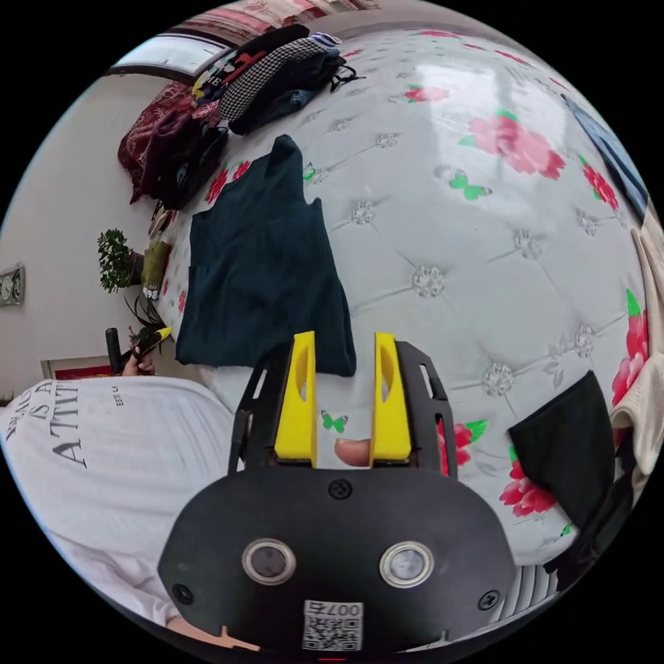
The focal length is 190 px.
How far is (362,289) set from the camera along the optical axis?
0.282 m

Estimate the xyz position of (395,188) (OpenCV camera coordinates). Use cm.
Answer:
(10.6, -24.2, 24.7)

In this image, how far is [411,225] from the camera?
0.240 m

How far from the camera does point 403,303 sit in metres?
0.252

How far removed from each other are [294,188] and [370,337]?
34.6 cm

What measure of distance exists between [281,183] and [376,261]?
0.316 meters

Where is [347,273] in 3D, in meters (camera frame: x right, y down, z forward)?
(0.029, -0.103, 0.294)

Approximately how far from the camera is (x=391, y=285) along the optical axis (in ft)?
0.853

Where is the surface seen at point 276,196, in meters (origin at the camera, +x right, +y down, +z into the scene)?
(-0.121, -0.325, 0.363)

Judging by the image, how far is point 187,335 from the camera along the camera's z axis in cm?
57.2

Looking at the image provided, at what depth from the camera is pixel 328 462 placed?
312 mm

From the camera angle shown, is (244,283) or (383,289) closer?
(383,289)

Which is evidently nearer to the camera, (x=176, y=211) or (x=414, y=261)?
(x=414, y=261)

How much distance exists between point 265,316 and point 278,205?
0.809ft

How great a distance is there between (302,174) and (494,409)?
21.61 inches

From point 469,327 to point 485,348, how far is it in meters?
0.033

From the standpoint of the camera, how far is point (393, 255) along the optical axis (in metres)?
0.256

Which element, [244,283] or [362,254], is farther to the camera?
[244,283]

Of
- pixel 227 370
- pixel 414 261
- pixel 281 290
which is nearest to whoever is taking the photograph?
pixel 414 261

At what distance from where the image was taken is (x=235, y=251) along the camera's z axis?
0.428m

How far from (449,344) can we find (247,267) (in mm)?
417

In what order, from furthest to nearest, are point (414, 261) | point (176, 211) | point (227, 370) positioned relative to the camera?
point (176, 211) > point (227, 370) > point (414, 261)

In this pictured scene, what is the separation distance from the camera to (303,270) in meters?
0.320
